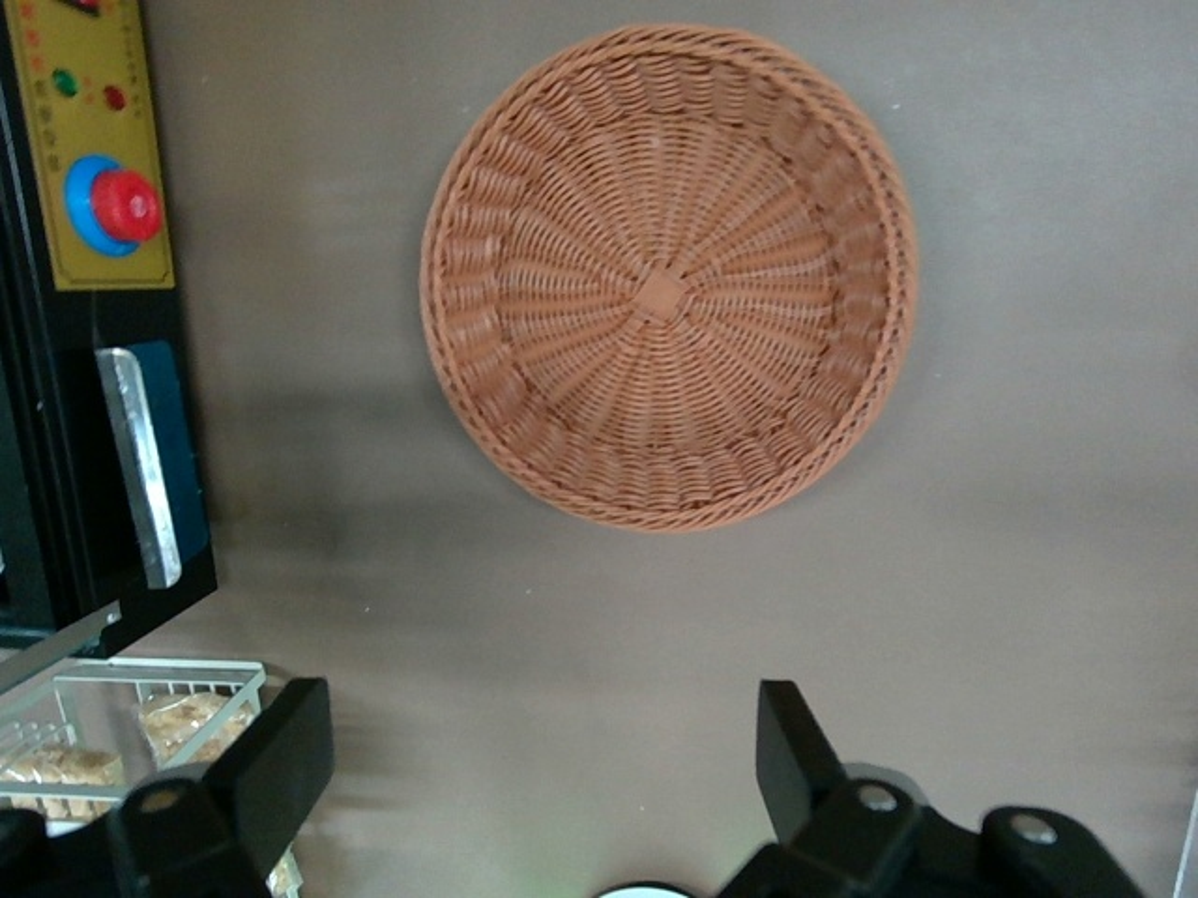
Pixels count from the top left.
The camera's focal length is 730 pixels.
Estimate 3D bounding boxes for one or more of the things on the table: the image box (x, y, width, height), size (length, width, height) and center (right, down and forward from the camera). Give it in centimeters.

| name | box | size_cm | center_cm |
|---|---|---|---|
| round wicker basket | [421, 26, 494, 505] | [28.5, 28.0, 5.8] | [3.8, -9.5, 45.6] |

